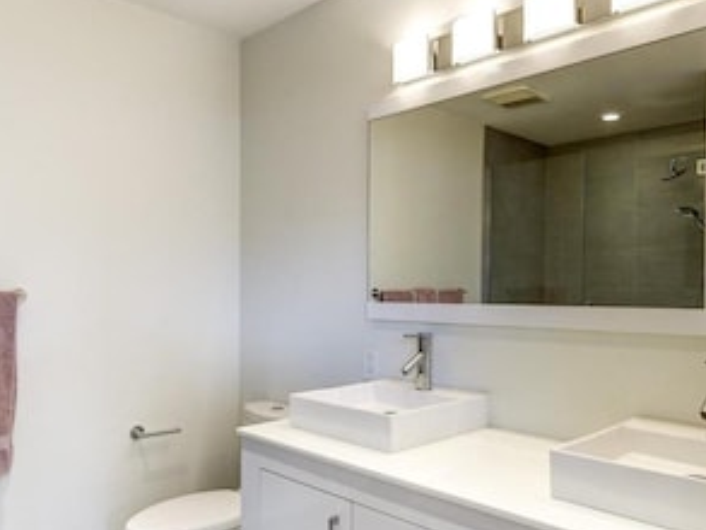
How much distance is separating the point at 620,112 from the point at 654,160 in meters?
0.17

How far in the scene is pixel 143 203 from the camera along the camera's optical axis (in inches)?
104

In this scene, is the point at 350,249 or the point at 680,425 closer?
the point at 680,425

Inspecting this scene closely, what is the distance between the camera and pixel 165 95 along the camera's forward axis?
2721mm

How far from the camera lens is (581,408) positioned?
1.60 meters

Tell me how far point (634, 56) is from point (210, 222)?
192 centimetres

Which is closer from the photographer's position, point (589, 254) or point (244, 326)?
point (589, 254)

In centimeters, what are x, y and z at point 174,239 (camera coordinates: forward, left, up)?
(272, 77, 9)

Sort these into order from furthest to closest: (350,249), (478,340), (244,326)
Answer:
(244,326) → (350,249) → (478,340)

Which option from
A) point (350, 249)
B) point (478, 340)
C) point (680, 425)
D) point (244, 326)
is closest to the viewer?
point (680, 425)

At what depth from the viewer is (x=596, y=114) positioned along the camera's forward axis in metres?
1.65

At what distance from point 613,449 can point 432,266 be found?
2.92ft

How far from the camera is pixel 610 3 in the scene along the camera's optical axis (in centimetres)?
159

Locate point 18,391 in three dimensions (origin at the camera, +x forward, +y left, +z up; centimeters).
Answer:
(227, 122, -48)

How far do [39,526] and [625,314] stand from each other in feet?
7.31

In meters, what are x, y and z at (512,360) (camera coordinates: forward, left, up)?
(1.79, -0.50, -0.30)

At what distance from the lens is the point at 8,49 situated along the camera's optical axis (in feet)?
7.69

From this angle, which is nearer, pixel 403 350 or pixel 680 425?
pixel 680 425

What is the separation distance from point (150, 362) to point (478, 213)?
5.09 ft

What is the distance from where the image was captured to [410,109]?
7.01 ft

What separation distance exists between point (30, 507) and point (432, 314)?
1.68 meters

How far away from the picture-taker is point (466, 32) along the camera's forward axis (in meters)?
1.93

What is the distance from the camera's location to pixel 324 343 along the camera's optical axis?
2443mm
